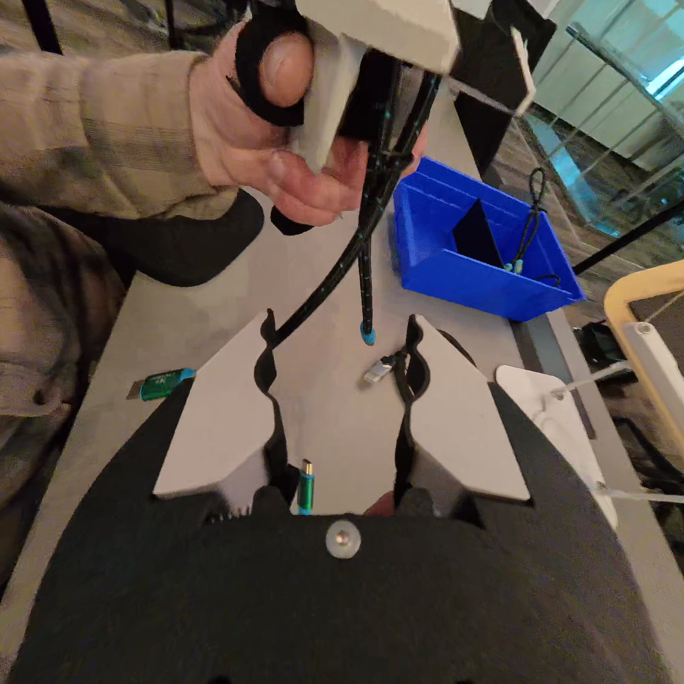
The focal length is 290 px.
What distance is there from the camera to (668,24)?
3425 millimetres

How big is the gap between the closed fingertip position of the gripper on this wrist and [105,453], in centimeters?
23.8

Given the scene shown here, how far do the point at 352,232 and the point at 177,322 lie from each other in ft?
1.00

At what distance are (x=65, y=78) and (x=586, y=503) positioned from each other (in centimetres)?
32.7

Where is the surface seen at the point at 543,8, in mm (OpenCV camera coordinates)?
(2369, -3923, 3374)

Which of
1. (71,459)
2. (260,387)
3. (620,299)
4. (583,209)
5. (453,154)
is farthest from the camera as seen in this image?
(583,209)

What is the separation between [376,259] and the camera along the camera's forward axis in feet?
1.54

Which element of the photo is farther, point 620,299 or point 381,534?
point 620,299

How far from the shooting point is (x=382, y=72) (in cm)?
12.5

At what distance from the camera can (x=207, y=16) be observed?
1.98 m

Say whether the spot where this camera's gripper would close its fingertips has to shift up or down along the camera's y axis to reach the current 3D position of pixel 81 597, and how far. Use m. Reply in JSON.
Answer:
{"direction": "down", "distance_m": 0.056}

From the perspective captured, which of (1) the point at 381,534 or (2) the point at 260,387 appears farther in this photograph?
(2) the point at 260,387

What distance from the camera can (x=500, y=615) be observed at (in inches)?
1.64

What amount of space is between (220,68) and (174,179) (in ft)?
0.31

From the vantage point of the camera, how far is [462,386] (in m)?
0.09

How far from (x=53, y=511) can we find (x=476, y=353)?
50.7cm

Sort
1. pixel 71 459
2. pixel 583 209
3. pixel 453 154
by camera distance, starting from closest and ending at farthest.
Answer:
1. pixel 71 459
2. pixel 453 154
3. pixel 583 209

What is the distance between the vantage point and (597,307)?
232.2 centimetres

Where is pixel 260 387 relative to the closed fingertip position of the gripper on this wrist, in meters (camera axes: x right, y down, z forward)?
(-0.026, 0.029, -0.062)

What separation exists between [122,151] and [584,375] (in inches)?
28.73

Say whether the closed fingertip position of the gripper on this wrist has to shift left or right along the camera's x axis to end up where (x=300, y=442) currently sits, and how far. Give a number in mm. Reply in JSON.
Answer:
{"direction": "left", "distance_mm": 44}

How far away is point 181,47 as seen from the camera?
1738mm

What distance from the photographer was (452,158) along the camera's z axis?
882 millimetres

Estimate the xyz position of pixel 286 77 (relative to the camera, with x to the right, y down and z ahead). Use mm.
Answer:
(-19, -93, 101)

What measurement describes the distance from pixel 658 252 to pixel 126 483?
541.3 cm

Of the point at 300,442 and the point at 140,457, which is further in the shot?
the point at 300,442

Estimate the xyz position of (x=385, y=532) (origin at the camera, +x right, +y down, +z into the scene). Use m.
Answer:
(0.008, 0.034, 0.051)
